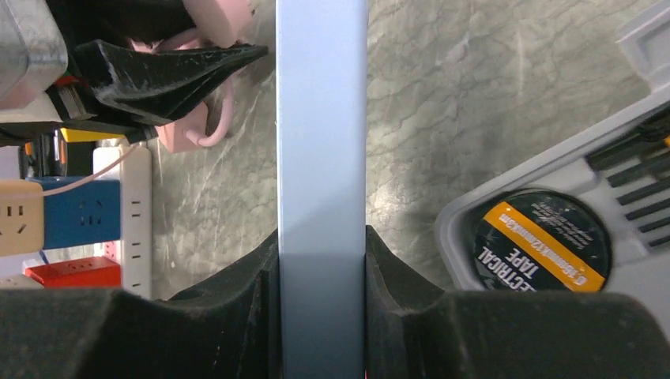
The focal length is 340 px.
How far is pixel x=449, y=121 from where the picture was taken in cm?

15.7 centimeters

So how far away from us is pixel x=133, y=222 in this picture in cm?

33.8 centimeters

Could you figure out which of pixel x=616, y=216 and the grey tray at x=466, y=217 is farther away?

The grey tray at x=466, y=217

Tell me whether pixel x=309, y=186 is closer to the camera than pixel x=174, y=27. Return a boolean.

True

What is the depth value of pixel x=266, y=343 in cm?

8.4 centimeters

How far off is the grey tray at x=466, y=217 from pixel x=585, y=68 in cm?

7.0 centimeters

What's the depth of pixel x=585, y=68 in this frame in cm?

12.5 centimeters

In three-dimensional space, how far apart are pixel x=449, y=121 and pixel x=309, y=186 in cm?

8.7 centimeters

